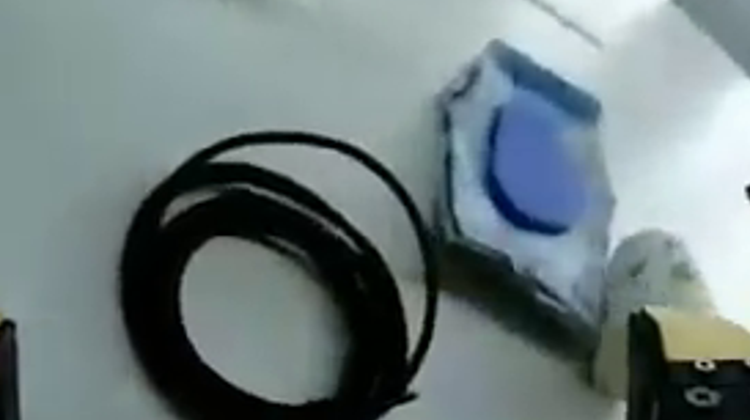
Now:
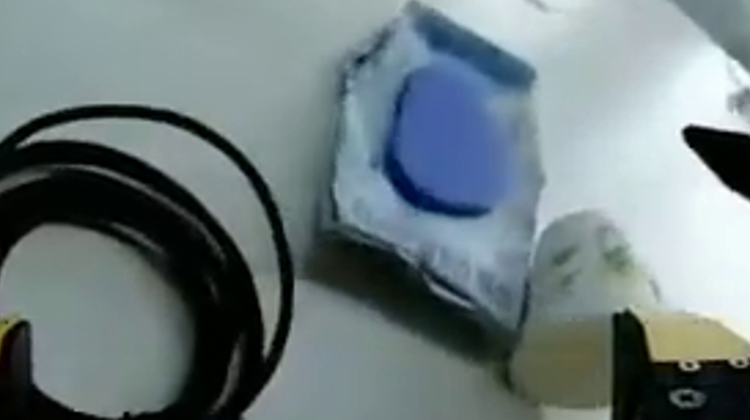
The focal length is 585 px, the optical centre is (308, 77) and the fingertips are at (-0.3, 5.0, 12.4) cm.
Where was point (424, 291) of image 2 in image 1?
[530, 297]
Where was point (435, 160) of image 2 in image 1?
[527, 184]
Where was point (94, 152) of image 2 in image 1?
[253, 173]
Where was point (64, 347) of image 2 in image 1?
[236, 343]
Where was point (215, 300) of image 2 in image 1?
[366, 304]
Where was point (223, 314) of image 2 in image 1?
[373, 315]
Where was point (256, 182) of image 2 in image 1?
[406, 202]
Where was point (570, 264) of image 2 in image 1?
[642, 276]
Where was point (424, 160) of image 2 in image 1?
[519, 184]
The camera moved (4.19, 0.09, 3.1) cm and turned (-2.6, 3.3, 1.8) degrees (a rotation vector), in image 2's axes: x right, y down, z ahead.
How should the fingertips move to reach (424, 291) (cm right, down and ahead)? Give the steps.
Same point in image 1: (530, 297)
Lens distortion: too large to triangulate
Depth ≈ 23.8 cm
Right of the camera ≈ 5.0 cm
Down from the camera ≈ 9.3 cm
From the fingertips = (right, down, depth) - fingertips = (5.0, 9.3, 23.8) - (-0.3, 5.0, 12.4) = (5.3, 4.3, 11.4) cm
Between the fingers? no
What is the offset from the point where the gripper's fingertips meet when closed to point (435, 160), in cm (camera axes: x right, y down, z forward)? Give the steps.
Same point in image 1: (527, 184)
Lens distortion: too large to triangulate
Depth ≈ 27.8 cm
Right of the camera ≈ 6.2 cm
Down from the camera ≈ 4.1 cm
From the fingertips = (right, down, depth) - fingertips = (6.2, 4.1, 27.8) - (-0.3, 5.0, 12.4) = (6.5, -0.9, 15.4) cm
Between the fingers? no
